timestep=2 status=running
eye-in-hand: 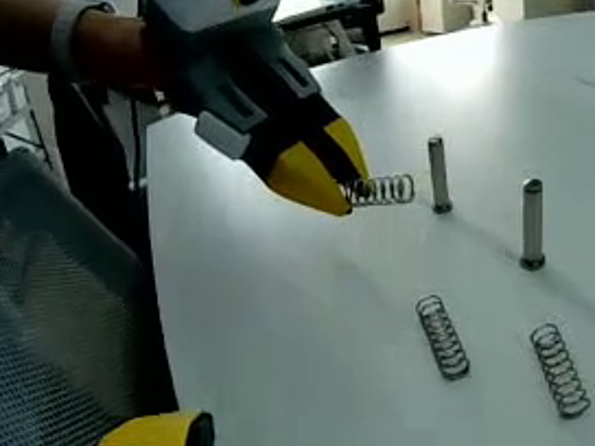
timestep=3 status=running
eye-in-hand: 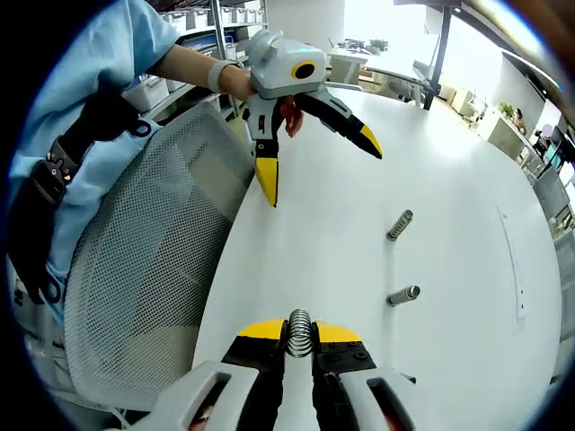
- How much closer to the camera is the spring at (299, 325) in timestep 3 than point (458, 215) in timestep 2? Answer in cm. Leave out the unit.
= 22.5
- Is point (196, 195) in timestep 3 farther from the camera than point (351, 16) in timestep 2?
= No.
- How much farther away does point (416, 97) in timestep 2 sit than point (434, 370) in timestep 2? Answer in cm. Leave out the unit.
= 35.3
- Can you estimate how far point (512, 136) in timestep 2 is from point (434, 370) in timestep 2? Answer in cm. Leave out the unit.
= 29.3
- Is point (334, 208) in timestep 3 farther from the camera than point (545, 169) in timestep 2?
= No.
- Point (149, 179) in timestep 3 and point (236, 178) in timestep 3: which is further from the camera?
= point (236, 178) in timestep 3
